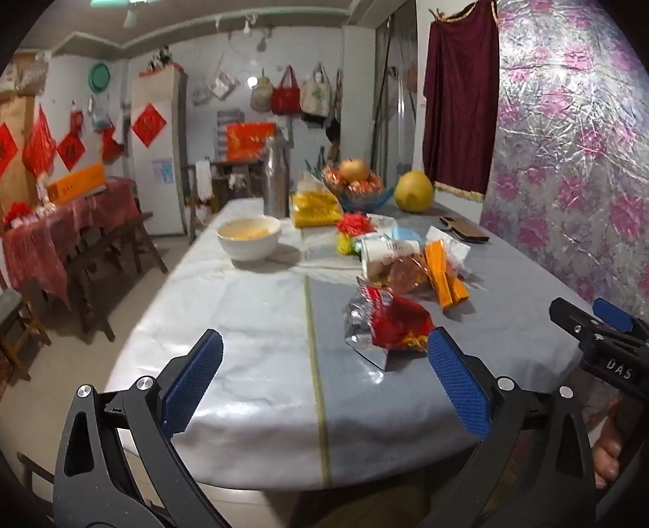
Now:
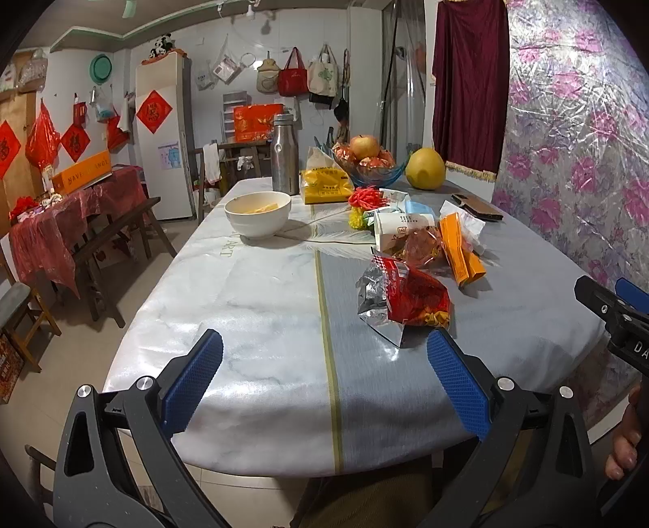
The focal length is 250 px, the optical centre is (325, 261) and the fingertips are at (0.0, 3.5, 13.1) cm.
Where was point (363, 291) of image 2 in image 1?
[349, 317]
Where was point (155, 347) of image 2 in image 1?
[151, 366]
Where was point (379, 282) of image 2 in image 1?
[364, 309]
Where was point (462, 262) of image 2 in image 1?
[446, 288]
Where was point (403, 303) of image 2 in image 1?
[387, 329]
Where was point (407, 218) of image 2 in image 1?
[393, 246]
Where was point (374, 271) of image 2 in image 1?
[360, 299]
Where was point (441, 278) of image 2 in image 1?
[426, 303]
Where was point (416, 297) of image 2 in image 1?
[400, 323]
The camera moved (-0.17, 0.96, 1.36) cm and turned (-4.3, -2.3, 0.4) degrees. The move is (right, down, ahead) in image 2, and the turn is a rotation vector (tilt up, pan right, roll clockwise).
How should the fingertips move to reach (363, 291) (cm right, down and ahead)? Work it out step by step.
In image 1: (349, 317)
Lens distortion: small
Corrected for the turn = (349, 317) rotated by (4.3, 2.3, -0.4) degrees = (359, 298)
Shift in y = 298 - 291 = 7 px, too small to triangulate
Depth by eye ≈ 24.9 cm
Right of the camera = (x - centre x) * depth / focal length = (363 - 325) * 24.9 / 250 = 3.8 cm
Down from the camera = (y - centre y) * depth / focal length = (291 - 261) * 24.9 / 250 = 3.0 cm
From the fingertips = (right, down, depth) - fingertips = (3.8, 3.0, 24.9) - (0.0, 3.5, 13.1) = (3.8, -0.5, 11.8) cm
Would closing now pinch that exact spot? no
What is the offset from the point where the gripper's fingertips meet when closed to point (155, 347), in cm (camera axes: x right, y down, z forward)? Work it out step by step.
In image 1: (151, 366)
Lens distortion: too large to triangulate
Depth by eye ≈ 20.5 cm
Right of the camera ≈ -17.7 cm
Down from the camera ≈ 8.9 cm
From the fingertips = (right, down, depth) - fingertips = (-17.7, 8.9, 20.5) - (0.0, 3.5, 13.1) = (-17.7, 5.4, 7.4) cm
Would closing now pinch that exact spot? no
